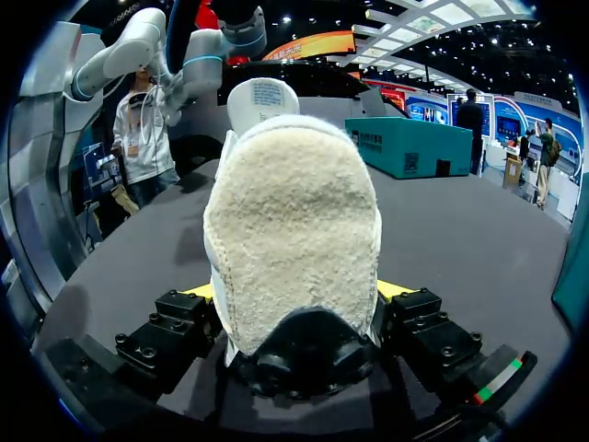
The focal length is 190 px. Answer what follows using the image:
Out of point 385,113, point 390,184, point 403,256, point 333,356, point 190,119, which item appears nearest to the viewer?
point 333,356

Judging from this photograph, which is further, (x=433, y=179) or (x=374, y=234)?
(x=433, y=179)

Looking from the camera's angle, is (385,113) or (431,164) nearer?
(431,164)

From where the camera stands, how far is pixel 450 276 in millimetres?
133

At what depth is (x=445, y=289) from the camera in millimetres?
122

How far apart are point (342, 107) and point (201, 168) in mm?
2331

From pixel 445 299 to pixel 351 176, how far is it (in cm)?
14.1

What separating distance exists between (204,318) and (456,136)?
0.597 m

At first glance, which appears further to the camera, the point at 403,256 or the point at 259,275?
the point at 403,256

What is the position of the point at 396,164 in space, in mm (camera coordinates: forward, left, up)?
(397, -221, 108)

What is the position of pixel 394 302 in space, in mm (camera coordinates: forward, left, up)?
(73, -42, -40)

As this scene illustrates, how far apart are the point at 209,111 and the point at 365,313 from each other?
110.76 inches

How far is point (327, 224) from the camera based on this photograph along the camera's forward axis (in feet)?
0.197

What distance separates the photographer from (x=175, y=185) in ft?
1.694

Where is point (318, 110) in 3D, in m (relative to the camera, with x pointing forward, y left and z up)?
(2.382, -0.267, 1.364)

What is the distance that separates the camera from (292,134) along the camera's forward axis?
0.058 m

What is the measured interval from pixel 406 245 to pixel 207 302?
0.194 meters

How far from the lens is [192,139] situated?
2225mm

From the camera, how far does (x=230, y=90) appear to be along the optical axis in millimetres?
2137

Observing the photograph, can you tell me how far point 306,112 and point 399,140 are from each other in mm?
2321

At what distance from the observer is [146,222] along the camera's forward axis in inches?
11.33

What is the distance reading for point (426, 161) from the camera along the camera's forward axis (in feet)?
1.260

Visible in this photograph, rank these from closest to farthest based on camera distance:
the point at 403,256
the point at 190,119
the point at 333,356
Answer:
the point at 333,356
the point at 403,256
the point at 190,119
